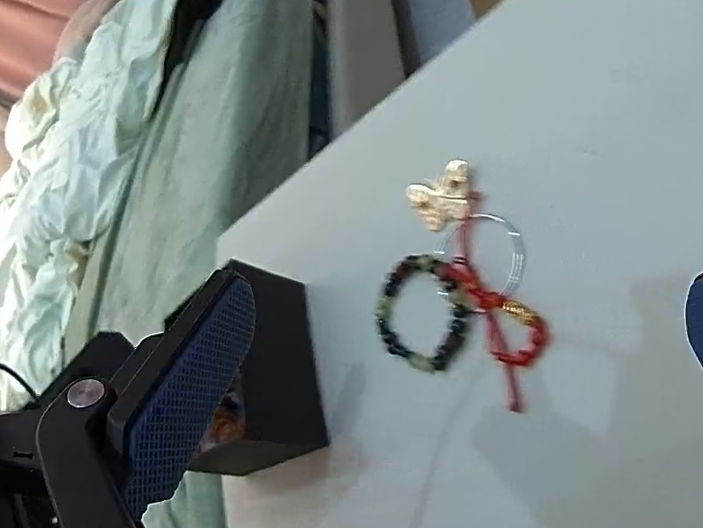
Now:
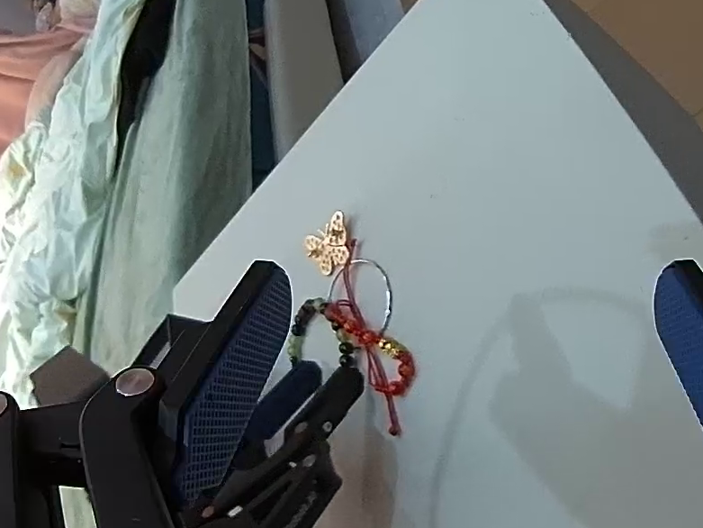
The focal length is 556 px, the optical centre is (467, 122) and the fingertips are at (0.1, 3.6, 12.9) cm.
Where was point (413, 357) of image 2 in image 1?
[549, 324]
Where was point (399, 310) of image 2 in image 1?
[532, 272]
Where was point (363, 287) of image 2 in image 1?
[483, 246]
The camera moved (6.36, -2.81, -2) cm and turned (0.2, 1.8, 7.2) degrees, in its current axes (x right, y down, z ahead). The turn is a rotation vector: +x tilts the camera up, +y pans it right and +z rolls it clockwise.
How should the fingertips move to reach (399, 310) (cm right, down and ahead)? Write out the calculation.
Match in image 1: (532, 272)
Lens distortion: small
Without the rotation = (532, 272) rotated by (-0.2, -1.8, -7.2) degrees = (533, 265)
Shift in x = 533 - 399 = 134 px
Pixels from centre = 533 - 467 = 66 px
Depth = (focal length × move right - pixels from centre × move ahead) / shift = (556 × 6.36 - 66 × (-2)) / 134 = (3536.16 - (-132)) / 134 = 3668.16 / 134 = 27.4 cm
Right of the camera ≈ -3.5 cm
Down from the camera ≈ 9.7 cm
Offset = (right, down, depth) - fingertips = (-3.5, 9.7, 27.4) - (0.1, 3.6, 12.9) = (-3.6, 6.1, 14.5) cm
Between the fingers? no
